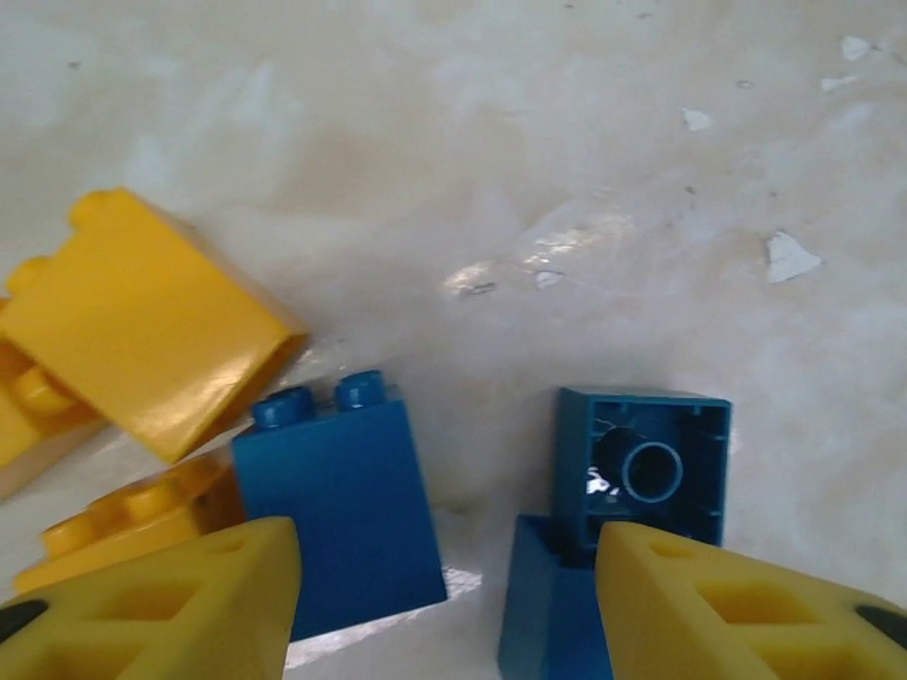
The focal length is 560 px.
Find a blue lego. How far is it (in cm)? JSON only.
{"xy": [335, 468], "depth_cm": 10.2}
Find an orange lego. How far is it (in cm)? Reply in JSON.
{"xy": [146, 325], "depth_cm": 9.4}
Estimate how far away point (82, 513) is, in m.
0.10
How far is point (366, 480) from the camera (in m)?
0.10
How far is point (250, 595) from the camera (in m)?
0.07
